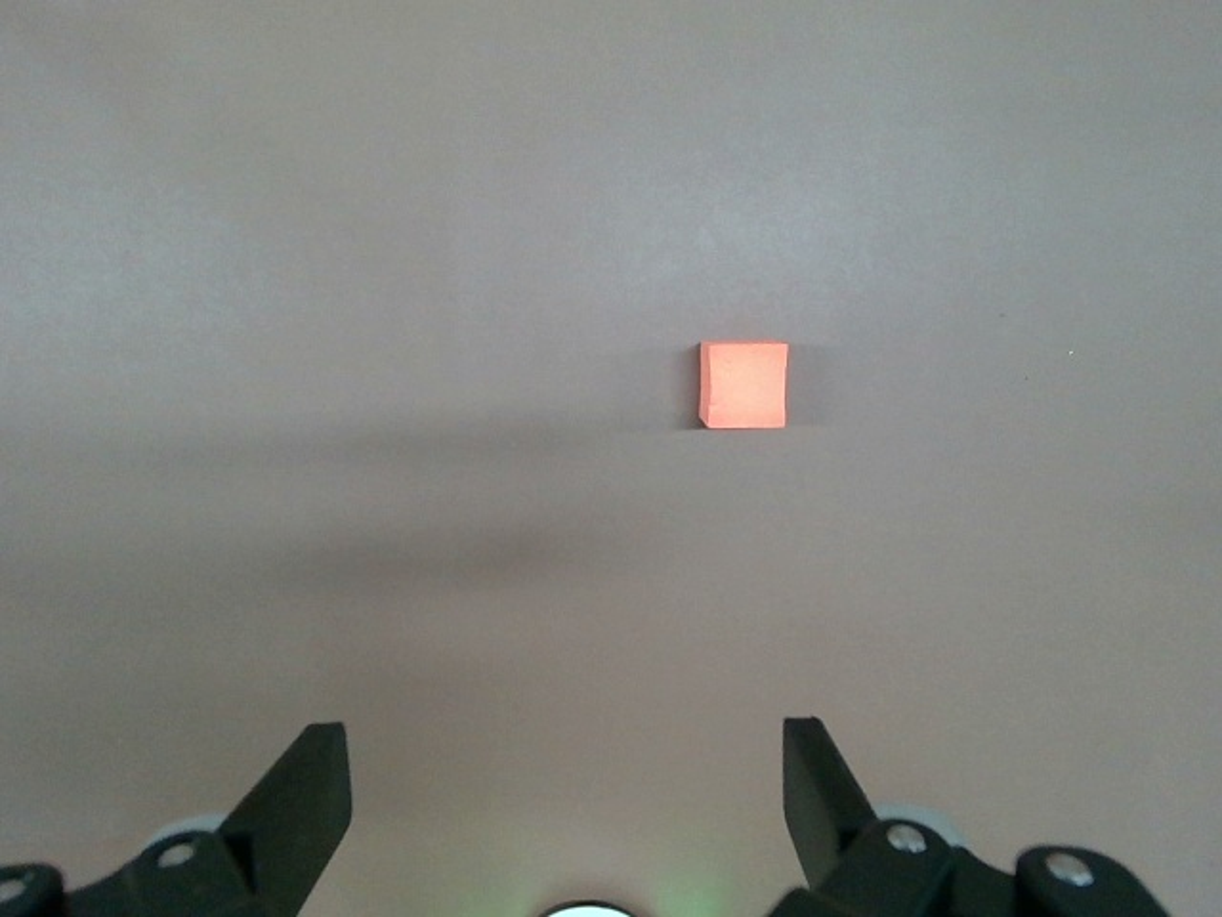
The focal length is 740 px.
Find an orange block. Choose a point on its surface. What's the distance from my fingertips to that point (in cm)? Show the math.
Where the fingertips would meet: pixel (567, 730), depth ≈ 16.4 cm
Orange block: pixel (739, 371), depth ≈ 57.6 cm
Ahead = object depth − fingertip depth = 57.6 − 16.4 = 41.2 cm
Right of the fingertips ≈ 10.7 cm
Down from the fingertips ≈ -13.0 cm
Distance = √(ahead² + right² + down²) = √(41.2² + 10.7² + (-13.0)²) = 44.5 cm
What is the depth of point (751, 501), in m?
0.624
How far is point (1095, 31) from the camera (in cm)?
54.3
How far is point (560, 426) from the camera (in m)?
0.615
